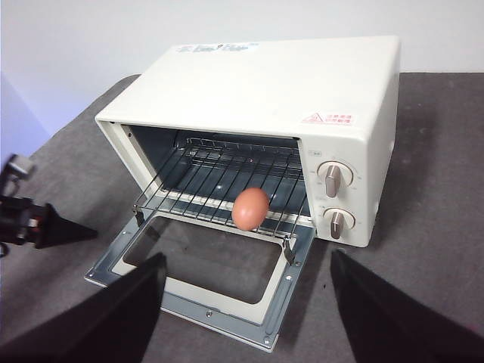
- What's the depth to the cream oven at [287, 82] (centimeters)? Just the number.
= 40.5
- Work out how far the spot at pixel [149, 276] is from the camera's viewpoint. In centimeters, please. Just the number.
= 10.3
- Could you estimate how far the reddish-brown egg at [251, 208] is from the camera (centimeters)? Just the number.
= 42.2
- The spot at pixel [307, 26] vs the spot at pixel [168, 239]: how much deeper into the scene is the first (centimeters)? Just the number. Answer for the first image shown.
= 16.4
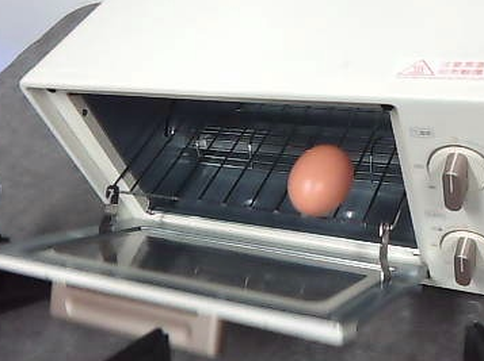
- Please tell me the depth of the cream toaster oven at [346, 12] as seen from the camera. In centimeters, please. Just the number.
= 40.4
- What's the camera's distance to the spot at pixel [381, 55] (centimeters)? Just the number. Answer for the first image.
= 39.8
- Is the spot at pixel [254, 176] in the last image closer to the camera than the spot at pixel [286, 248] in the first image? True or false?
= False.
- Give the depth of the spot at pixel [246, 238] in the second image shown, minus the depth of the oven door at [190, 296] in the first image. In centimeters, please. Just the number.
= 7.4
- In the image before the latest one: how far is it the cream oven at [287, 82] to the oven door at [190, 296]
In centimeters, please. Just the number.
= 29.9
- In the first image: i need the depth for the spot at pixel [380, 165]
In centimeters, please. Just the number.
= 41.0
